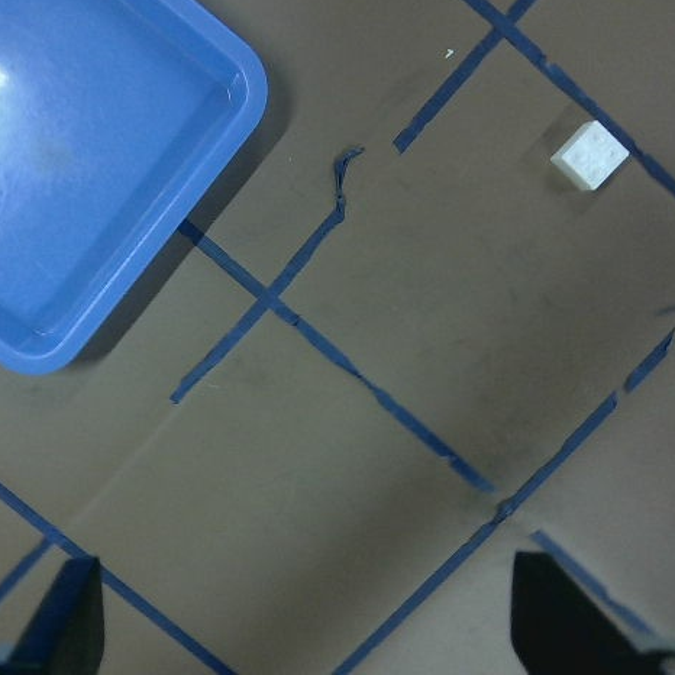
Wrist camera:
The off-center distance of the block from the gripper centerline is 20.7 centimetres to the right.
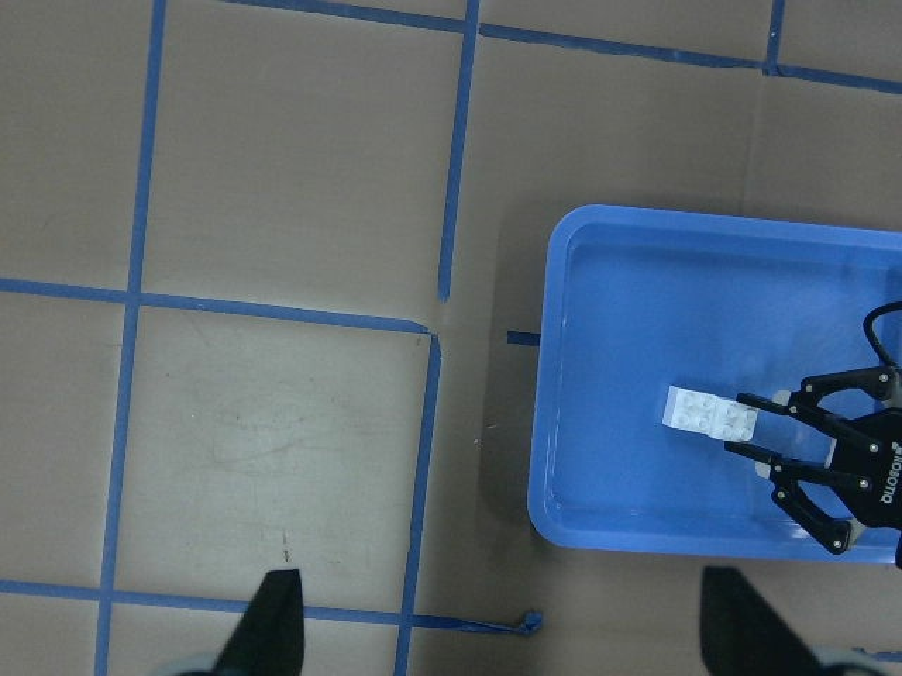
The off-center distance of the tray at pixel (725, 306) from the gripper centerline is 20.7 centimetres to the right.
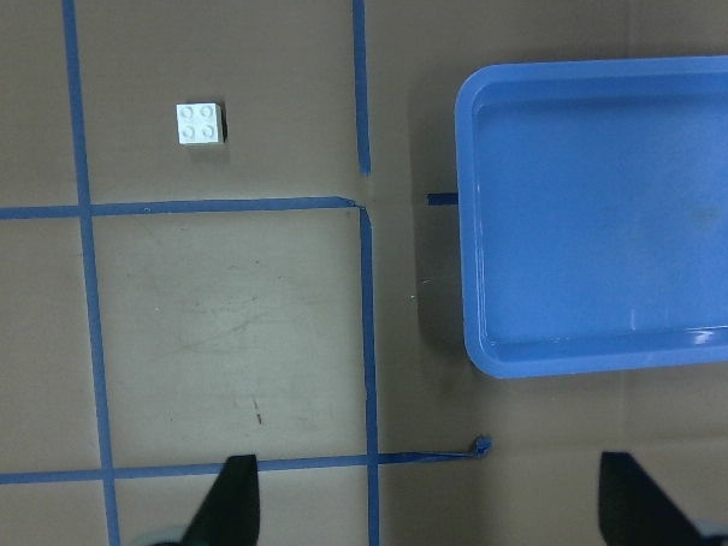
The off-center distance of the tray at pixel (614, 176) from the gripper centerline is 18.9 centimetres to the right.
